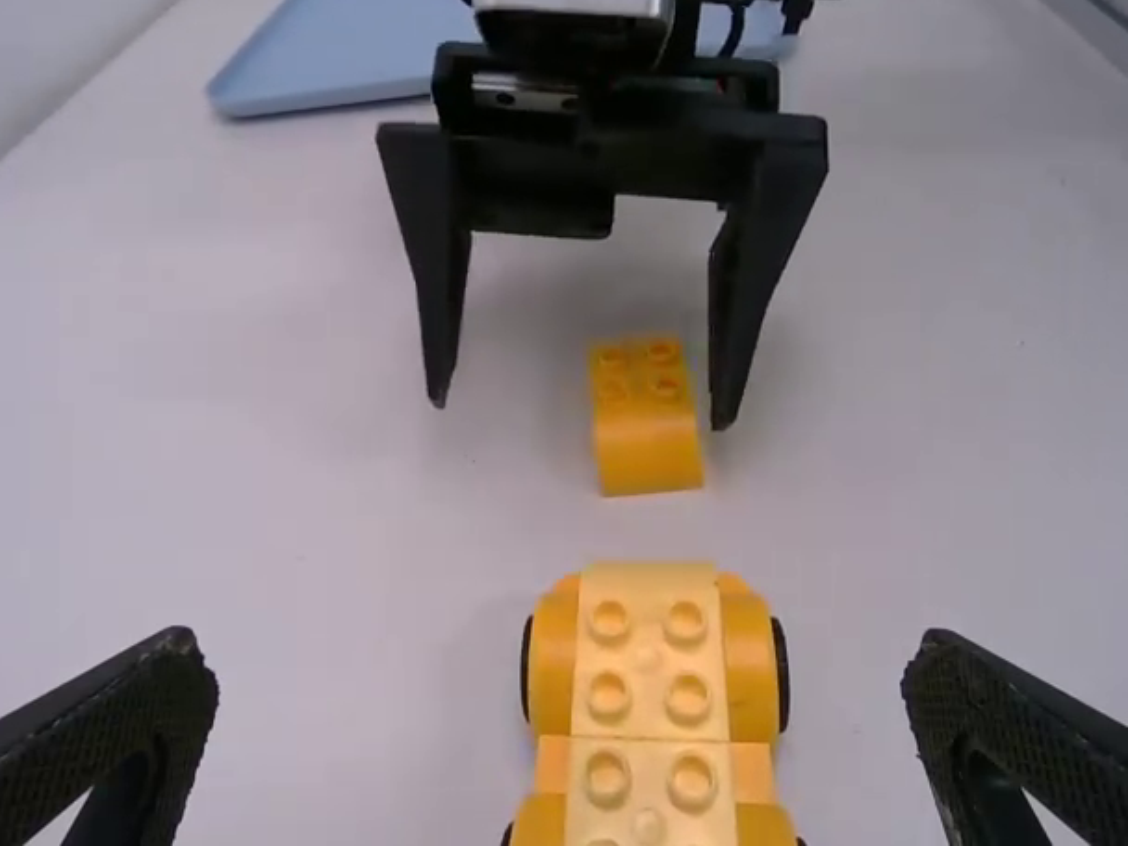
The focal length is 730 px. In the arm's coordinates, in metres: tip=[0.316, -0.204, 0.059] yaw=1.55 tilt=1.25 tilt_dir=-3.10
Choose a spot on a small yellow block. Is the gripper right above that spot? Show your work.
Small yellow block: at (646, 438)
Spot straight below the gripper: (610, 802)
Gap right in the image ≈ 0.015 m
Gap up in the image ≈ 0.106 m
Image right, in the arm's axes = (cos(yaw), sin(yaw)) = (cos(1.55), sin(1.55)) = (0.021, 1.000)
Image up, in the arm's axes = (-sin(yaw), cos(yaw)) = (-1.000, 0.021)
Move = gap right × image right + gap up × image up = 0.015 × (0.021, 1.000) + 0.106 × (-1.000, 0.021) = (-0.106, 0.017) m
Target = tip + move = (0.316, -0.204) + (-0.106, 0.017) = (0.210, -0.187) m
Length of the move = √((-0.106)² + 0.017²) = 0.107 m
Lined up (within 0.02 m)? 0.107 ≥ 0.02, so no
